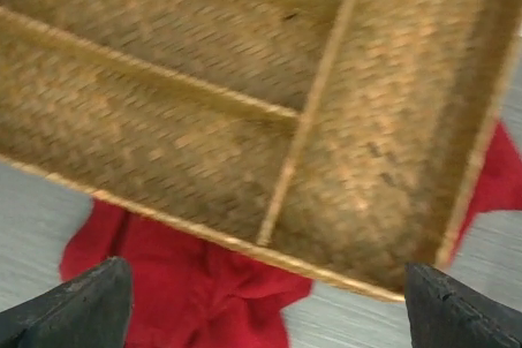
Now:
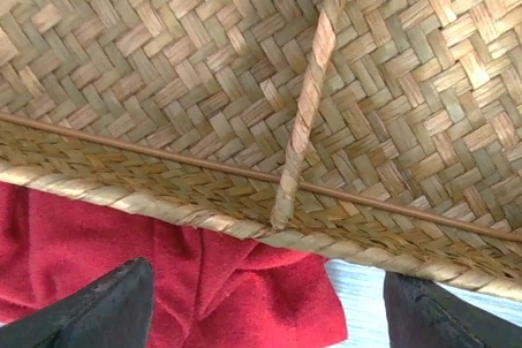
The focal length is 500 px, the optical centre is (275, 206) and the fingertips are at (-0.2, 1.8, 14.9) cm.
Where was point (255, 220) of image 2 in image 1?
[249, 242]
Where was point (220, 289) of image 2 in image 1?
[222, 302]
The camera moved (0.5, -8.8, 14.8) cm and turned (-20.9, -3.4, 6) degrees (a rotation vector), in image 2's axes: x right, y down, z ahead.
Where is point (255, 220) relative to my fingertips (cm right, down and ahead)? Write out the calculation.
In image 1: (249, 242)
Lens distortion: small
Without the rotation = (249, 242) rotated by (20.9, 3.4, -6) degrees = (273, 57)
Parallax in y = 57 - 220 = -163 px
Pixels from centre = 57 - 206 = -149 px
Depth = (focal length * move down - pixels from centre * move ahead) / parallax = (500 * (-8.8) - (-149) * 14.8) / (-163) = (-4400 - (-2205.2)) / (-163) = -2194.8 / (-163) = 13.5 cm
Right of the camera = (x - centre x) * depth / focal length = (255 - 275) * 13.5 / 500 = -0.5 cm
Down from the camera = (y - centre y) * depth / focal length = (220 - 206) * 13.5 / 500 = 0.4 cm
Offset = (right, down, depth) - fingertips = (-0.5, 0.4, 13.5) - (-0.2, 1.8, 14.9) = (-0.3, -1.4, -1.4) cm
If I closed now, would that point be between the fingertips? no
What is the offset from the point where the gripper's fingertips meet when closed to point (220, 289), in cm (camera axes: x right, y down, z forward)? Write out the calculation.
In image 1: (222, 302)
Lens distortion: small
Without the rotation = (222, 302) rotated by (20.9, 3.4, -6) degrees = (253, 121)
Parallax in y = 121 - 289 = -168 px
Pixels from centre = 121 - 206 = -85 px
Depth = (focal length * move down - pixels from centre * move ahead) / parallax = (500 * (-8.8) - (-85) * 14.8) / (-168) = (-4400 - (-1258)) / (-168) = -3142 / (-168) = 18.7 cm
Right of the camera = (x - centre x) * depth / focal length = (220 - 275) * 18.7 / 500 = -2.1 cm
Down from the camera = (y - centre y) * depth / focal length = (289 - 206) * 18.7 / 500 = 3.1 cm
Offset = (right, down, depth) - fingertips = (-2.1, 3.1, 18.7) - (-0.2, 1.8, 14.9) = (-1.9, 1.3, 3.8) cm
If I closed now, would that point be between the fingertips? no
